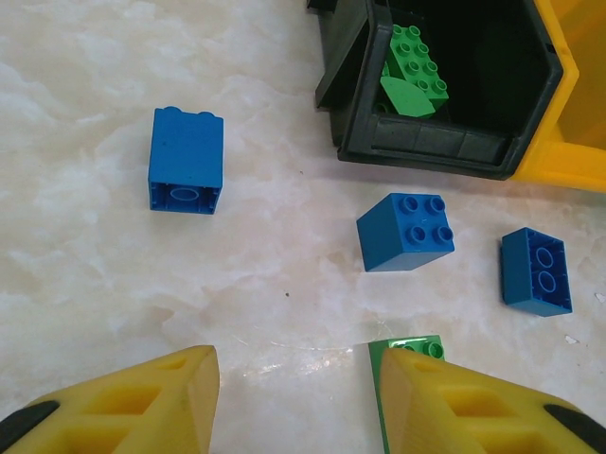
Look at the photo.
If a laser pointer held at the green brick seen at <409, 61> put its dot on the tall blue brick seen at <533, 255>, in which direction across the image was it shining, left or right? -> right
To put a marker next to the green brick seen at <409, 61> on the side nearest the tall blue brick seen at <533, 255>, should it go on the left or right of the green brick seen at <409, 61> in the photo? -> right
Would cropping away the left half of the photo leave the black container seen at <490, 47> in it? -> yes
If a hand at the photo's centre reaches for the black container seen at <490, 47>, does it go right or left? -> right
